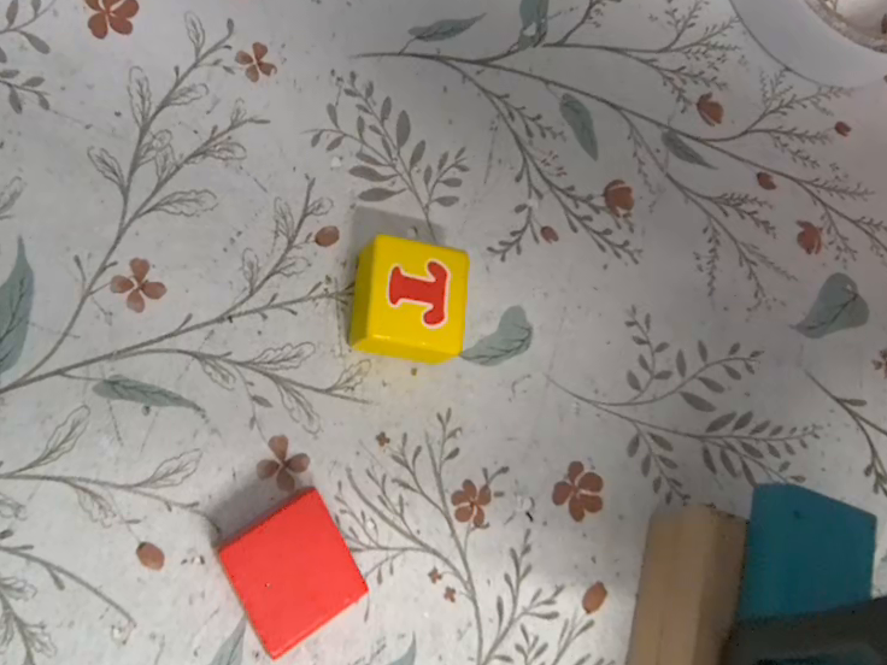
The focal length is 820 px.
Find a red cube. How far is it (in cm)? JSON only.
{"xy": [292, 570], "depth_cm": 21.1}
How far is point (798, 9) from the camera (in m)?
0.288
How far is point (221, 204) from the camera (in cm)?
24.2
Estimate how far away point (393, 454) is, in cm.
24.1
